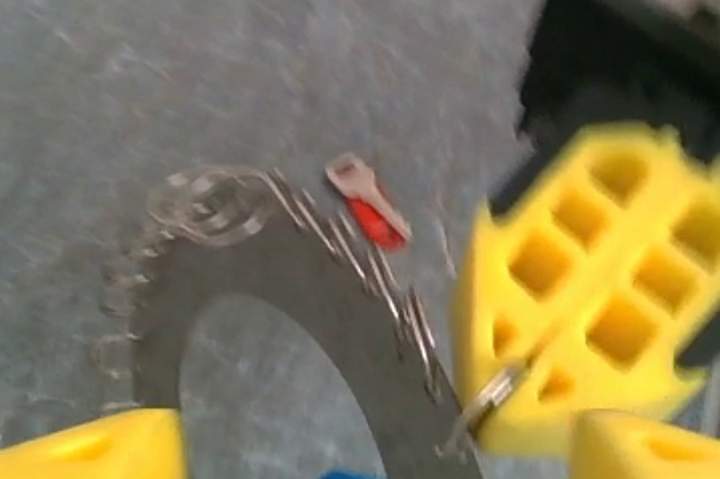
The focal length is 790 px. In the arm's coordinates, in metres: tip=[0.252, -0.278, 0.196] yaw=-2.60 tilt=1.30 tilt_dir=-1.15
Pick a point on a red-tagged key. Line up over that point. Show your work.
Red-tagged key: at (354, 180)
Spot straight below the gripper: below the picture
Gap right in the picture ≈ 0.064 m
Gap up in the picture ≈ 0.232 m
Picture right, in the arm's axes = (cos(yaw), sin(yaw)) = (cos(-2.60), sin(-2.60)) = (-0.857, -0.516)
Picture up, in the arm's axes = (-sin(yaw), cos(yaw)) = (0.516, -0.857)
Move = gap right × picture right + gap up × picture up = 0.064 × (-0.857, -0.516) + 0.232 × (0.516, -0.857) = (0.065, -0.232) m
Goal = tip + move = (0.252, -0.278) + (0.065, -0.232) = (0.317, -0.510) m
Length of the move = √(0.065² + (-0.232)²) = 0.241 m
Lined up before moving (within 0.02 m)? 0.241 ≥ 0.02, so no
